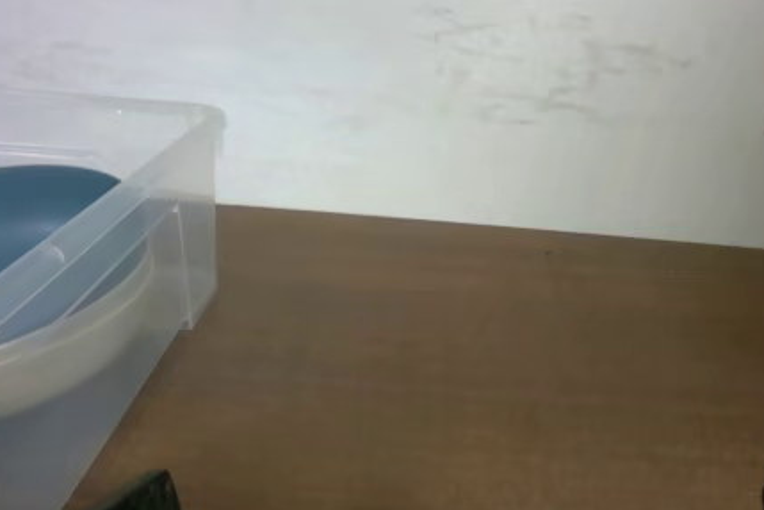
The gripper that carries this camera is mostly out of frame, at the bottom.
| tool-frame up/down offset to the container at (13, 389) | 0.061 metres down |
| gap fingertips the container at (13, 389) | 0.223 metres |
